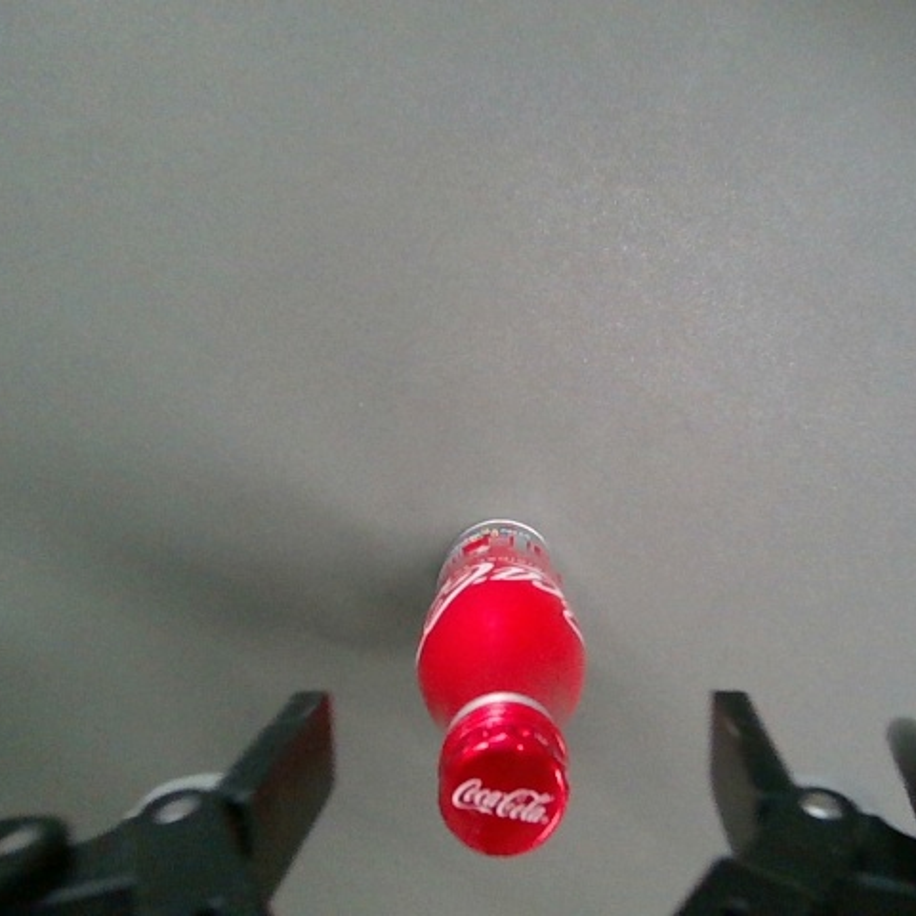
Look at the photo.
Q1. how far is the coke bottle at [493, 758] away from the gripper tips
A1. 26 mm

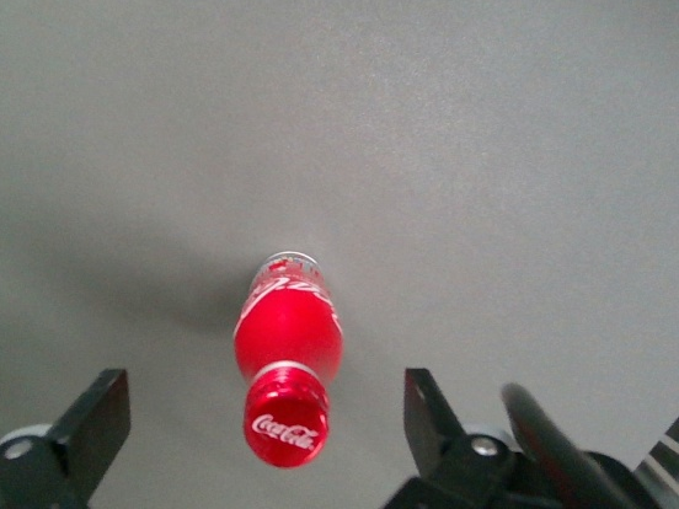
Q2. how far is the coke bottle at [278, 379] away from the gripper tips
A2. 21 mm

